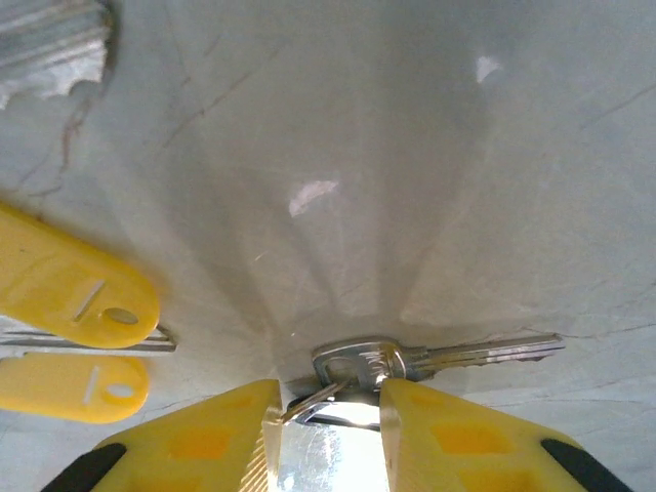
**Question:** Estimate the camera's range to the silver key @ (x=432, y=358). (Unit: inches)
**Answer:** Approximately 3.5in.

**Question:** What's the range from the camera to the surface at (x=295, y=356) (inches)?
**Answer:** Approximately 3.5in.

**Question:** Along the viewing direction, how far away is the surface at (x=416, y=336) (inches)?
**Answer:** Approximately 3.3in.

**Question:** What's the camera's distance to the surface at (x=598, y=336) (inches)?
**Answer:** Approximately 3.3in.

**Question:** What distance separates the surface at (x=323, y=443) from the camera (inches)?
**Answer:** Approximately 4.9in.

